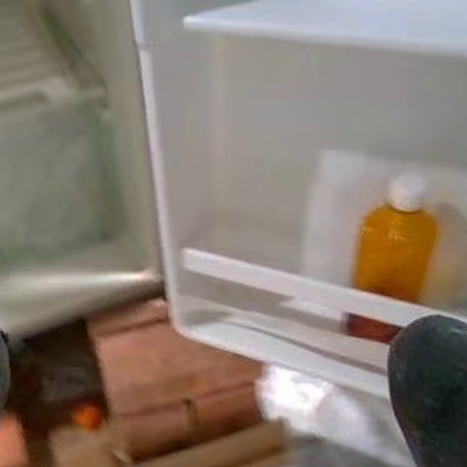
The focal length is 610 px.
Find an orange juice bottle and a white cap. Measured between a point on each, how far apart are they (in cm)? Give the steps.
Orange juice bottle: at (399, 231), depth ≈ 51.9 cm
White cap: at (405, 189), depth ≈ 50.3 cm
Gap in the image plane ≈ 3.3 cm
Depth gap = 51.9 − 50.3 = 1.6 cm
Distance = √(gap in the image plane² + depth gap²) = √(3.3² + 1.6²) = 3.7 cm
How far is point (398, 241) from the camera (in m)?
0.52
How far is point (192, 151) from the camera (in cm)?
54.2
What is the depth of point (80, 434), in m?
0.94
